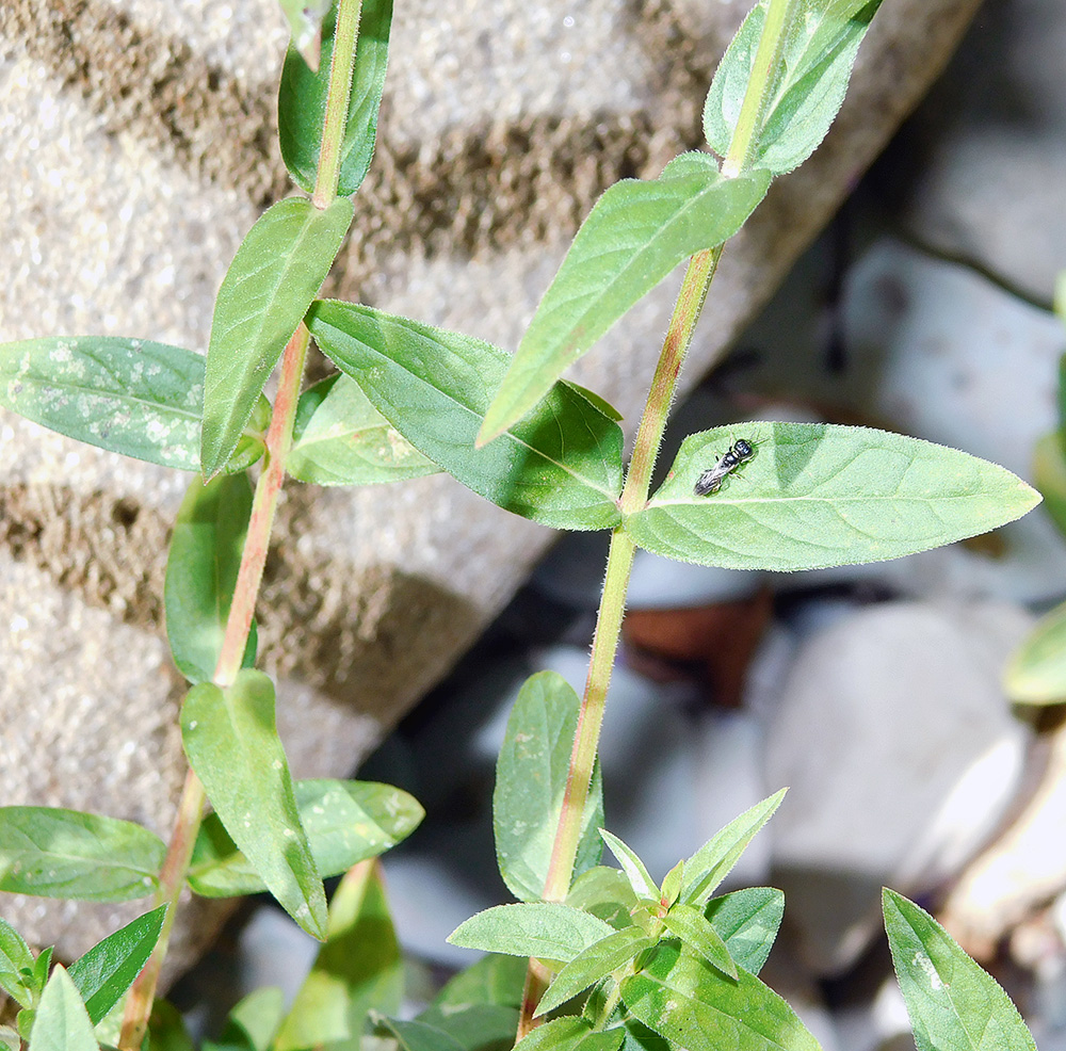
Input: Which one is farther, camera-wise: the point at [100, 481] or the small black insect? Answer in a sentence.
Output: I think the point at [100, 481].
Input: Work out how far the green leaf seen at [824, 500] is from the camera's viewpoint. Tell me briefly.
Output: About 16.7 centimetres from the camera.
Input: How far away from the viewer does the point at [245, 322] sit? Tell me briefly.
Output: About 15.9 centimetres from the camera.
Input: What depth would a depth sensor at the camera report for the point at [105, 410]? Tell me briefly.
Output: Maybe 18.8 centimetres.
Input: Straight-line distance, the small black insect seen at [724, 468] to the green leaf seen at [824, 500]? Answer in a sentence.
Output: It comes to 1.0 centimetres.
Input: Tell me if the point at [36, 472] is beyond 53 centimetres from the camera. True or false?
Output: false
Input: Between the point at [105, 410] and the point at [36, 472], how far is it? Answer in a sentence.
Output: They're about 6.0 centimetres apart.
